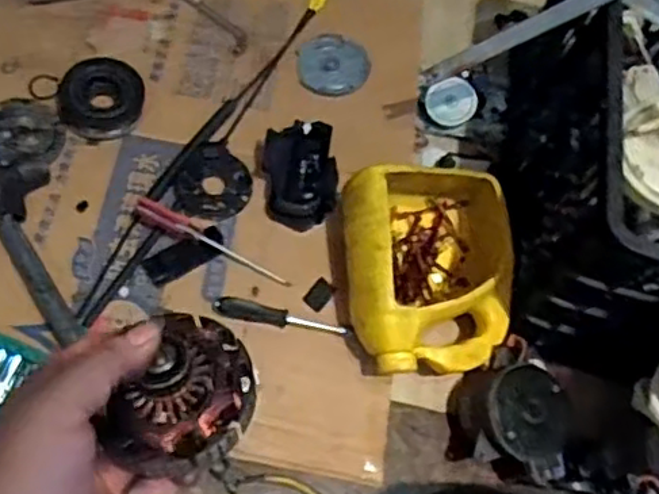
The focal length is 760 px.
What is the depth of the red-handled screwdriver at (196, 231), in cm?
89.7
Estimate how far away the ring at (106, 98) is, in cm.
98.1
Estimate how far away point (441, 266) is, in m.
0.794
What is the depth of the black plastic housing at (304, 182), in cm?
92.0
